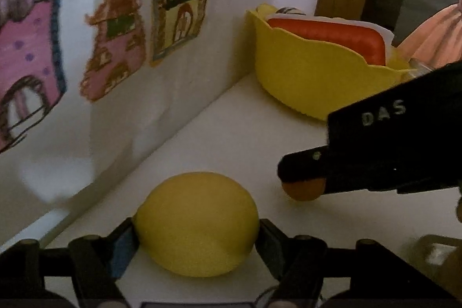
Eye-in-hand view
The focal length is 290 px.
the round yellow citrus-like fruit broader than 2.8 cm
Answer: Yes
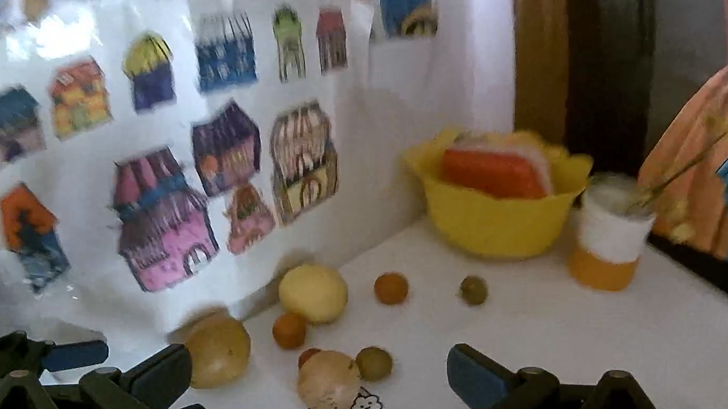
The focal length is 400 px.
the small round orange fruit near column 289, row 327 broader than 1.6 cm
Answer: Yes
